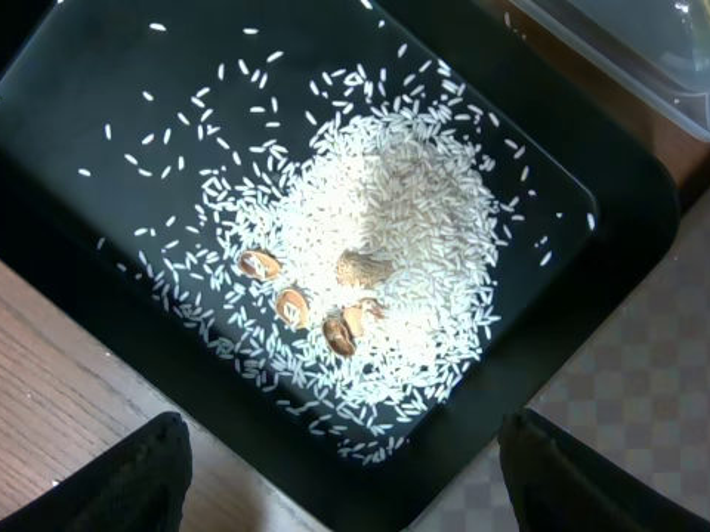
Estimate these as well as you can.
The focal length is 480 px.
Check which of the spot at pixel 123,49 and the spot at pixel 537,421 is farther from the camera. spot at pixel 123,49
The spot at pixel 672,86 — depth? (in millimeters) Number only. 206
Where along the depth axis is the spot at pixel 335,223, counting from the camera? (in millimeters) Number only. 212
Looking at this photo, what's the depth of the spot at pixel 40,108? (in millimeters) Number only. 212
